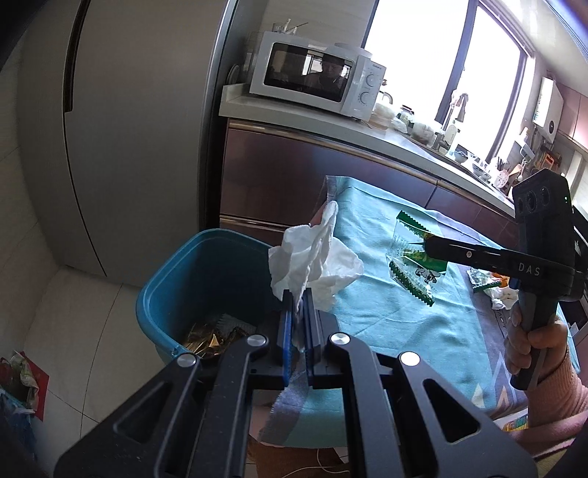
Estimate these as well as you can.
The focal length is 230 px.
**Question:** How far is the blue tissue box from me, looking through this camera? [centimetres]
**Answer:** Not found

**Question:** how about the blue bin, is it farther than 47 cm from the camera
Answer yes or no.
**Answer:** No

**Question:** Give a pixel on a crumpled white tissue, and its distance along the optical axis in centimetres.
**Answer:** (312, 257), 12.8 cm

